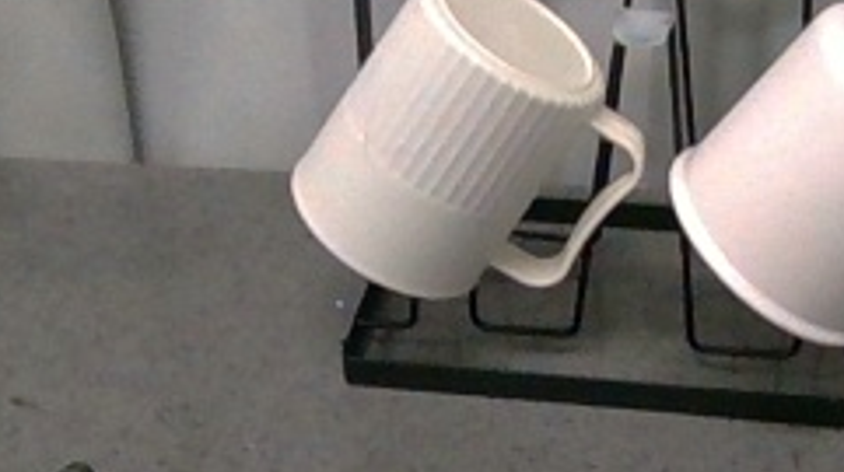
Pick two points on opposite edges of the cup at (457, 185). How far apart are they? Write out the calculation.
True span: about 11.3 cm
Opposite edges: (389, 285), (565, 29)
Apparent span = sqrt((565 - 389)^2 + (285 - 29)^2) = 311 px
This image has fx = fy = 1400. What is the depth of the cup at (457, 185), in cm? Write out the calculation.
Distance = focal length * true span / apparent span = 1400 * 11.3 / 311 = 50.9 cm
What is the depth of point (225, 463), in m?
0.519
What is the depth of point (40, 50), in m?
0.683
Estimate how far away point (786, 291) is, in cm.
47.3
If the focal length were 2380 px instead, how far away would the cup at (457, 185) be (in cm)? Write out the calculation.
Distance = focal length * true span / apparent span = 2380 * 11.3 / 311 = 86.5 cm
